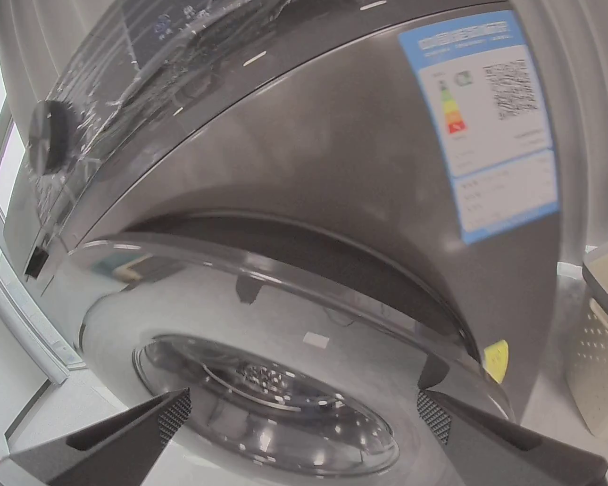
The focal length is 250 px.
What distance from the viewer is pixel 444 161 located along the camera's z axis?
111 mm

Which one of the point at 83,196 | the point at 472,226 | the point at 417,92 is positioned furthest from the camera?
the point at 83,196

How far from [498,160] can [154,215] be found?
8.20 inches

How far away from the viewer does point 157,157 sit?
5.20 inches

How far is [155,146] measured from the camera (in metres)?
0.129

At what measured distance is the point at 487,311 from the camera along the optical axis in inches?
5.51

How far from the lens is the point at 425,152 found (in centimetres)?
11.1

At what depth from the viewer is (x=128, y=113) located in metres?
0.118

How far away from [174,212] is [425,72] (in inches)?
6.37

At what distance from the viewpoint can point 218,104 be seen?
0.116 metres

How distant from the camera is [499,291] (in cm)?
13.2

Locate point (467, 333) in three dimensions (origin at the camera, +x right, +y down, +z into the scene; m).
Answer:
(0.119, 0.062, 0.150)

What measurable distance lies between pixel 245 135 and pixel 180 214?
6.8 centimetres

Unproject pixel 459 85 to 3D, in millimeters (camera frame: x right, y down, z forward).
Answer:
(73, -76, 95)

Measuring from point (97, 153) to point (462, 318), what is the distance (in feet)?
0.900

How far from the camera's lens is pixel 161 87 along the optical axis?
0.111m

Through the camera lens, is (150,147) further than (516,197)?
Yes

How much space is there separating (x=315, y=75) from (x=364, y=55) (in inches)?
0.96

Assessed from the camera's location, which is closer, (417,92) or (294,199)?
(417,92)

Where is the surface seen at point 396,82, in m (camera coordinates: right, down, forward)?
(0.043, -0.075, 0.100)

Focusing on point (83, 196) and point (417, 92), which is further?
point (83, 196)

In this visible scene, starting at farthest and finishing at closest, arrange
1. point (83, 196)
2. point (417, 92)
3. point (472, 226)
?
point (83, 196)
point (472, 226)
point (417, 92)

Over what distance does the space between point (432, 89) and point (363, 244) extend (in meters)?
0.087
